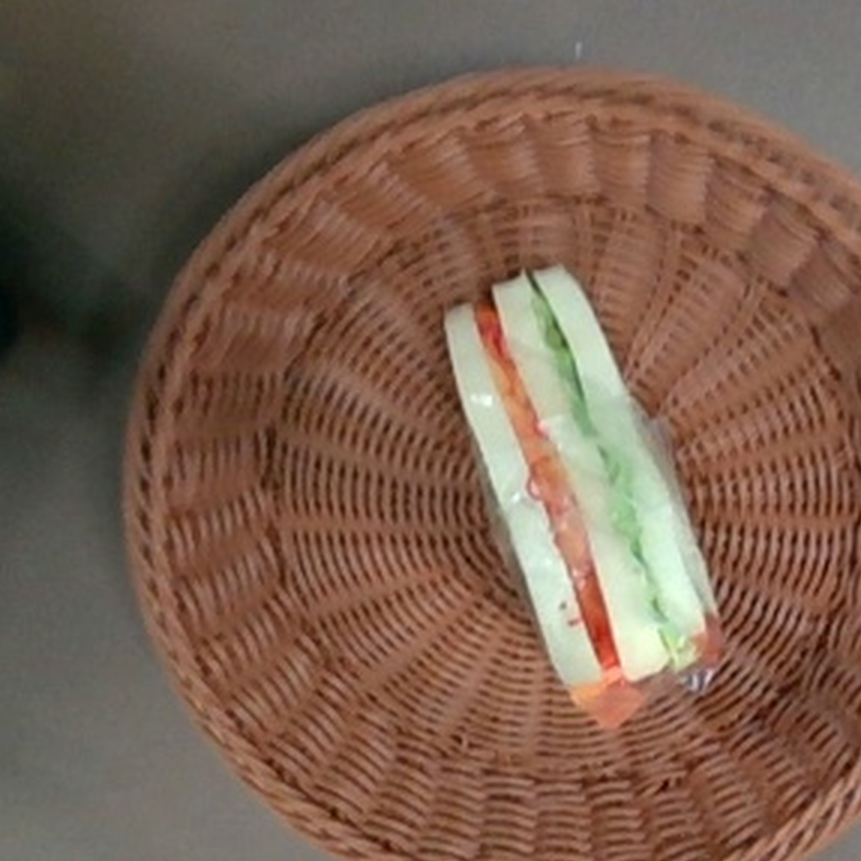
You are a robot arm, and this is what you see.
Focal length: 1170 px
Input: A slot cut to match the width of the round reddish-brown wicker basket at (340, 616) is used for the sandwich at (586, 493). Is the slot too narrow or too wide for it?
A: too narrow
B: too wide
Output: B
Input: After setting the jaws for the round reddish-brown wicker basket at (340, 616) and then reaching for the sandwich at (586, 493), is the jaw gap too narrow or too wide?
A: too wide
B: too narrow
Output: A
